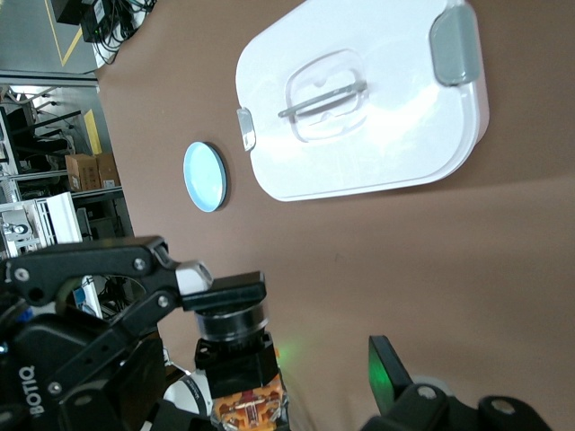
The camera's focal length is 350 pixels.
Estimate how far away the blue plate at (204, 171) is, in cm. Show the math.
Real span ≈ 17.9 cm
Opposite edges: (201, 142), (208, 211)
Apparent span = √((208 − 201)² + (211 − 142)²) = 69 px
Depth = focal length × real span / apparent span = 350 × 17.9 / 69 = 90.8 cm
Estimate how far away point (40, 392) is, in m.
0.153
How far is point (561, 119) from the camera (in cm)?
38.8
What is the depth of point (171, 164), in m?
1.043
